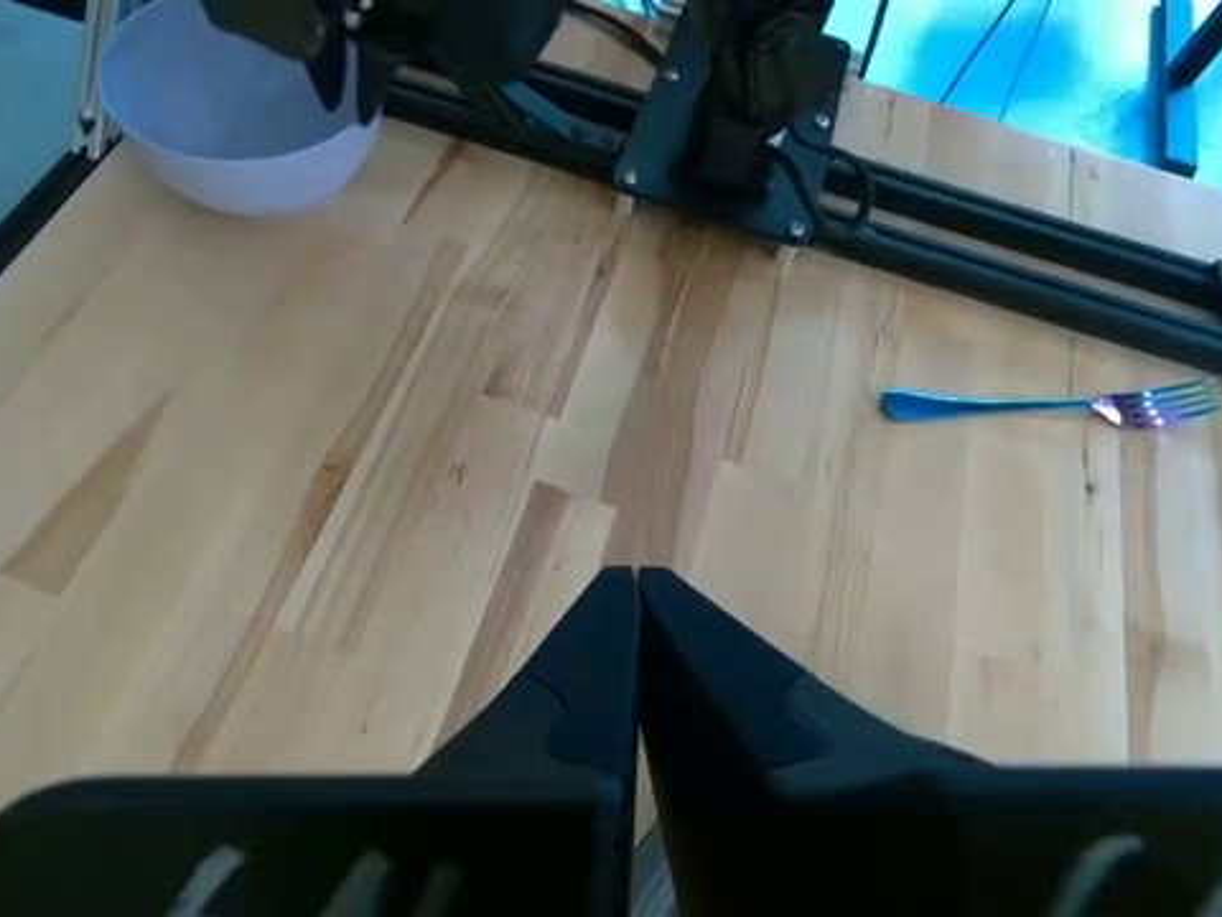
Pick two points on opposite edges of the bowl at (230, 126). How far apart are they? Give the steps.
Physical size ≈ 14.1 cm
Opposite edges: (100, 67), (363, 162)
Size in pixels = √((363 − 100)² + (162 − 67)²) = 280 px
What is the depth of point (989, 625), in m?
0.418
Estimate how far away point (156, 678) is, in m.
0.359
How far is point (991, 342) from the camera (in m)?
0.512
